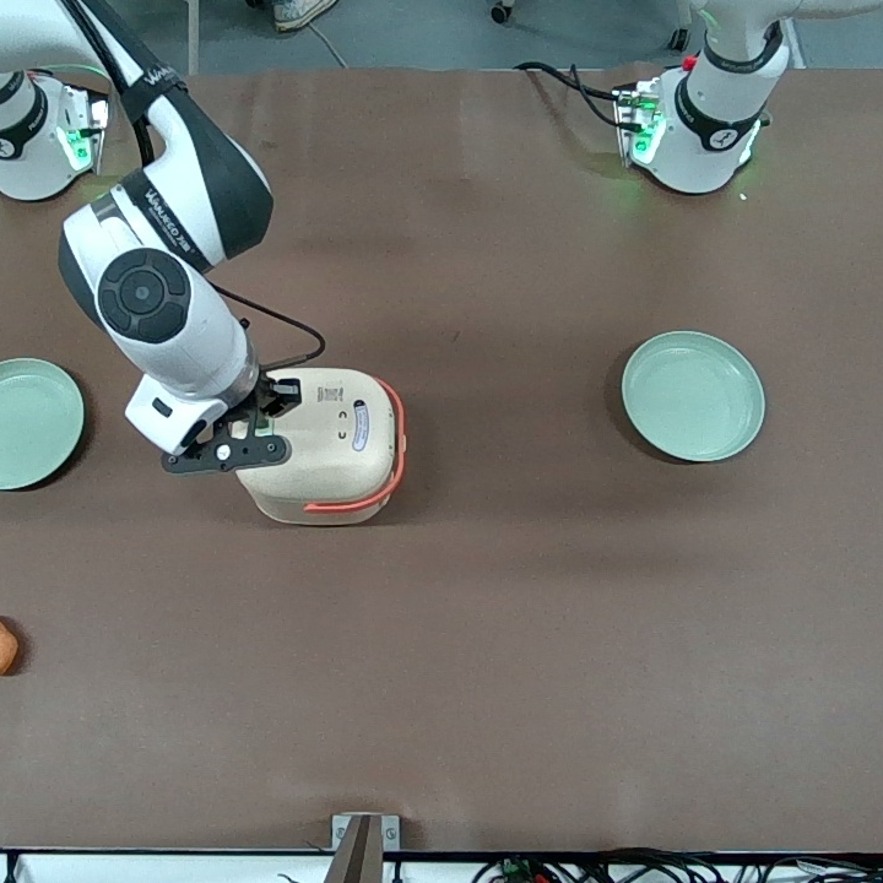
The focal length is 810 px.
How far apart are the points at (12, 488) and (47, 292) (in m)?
0.314
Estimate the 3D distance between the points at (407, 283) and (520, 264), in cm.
17.6
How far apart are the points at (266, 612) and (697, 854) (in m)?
0.589
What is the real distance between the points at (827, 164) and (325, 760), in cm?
118.9
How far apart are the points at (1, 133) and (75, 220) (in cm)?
67.0
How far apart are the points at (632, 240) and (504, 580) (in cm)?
57.5
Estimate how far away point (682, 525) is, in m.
1.088
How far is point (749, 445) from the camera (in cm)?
111.7
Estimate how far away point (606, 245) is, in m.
1.247
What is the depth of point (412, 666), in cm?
102.9
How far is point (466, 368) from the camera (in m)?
1.182
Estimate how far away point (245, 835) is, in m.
0.966
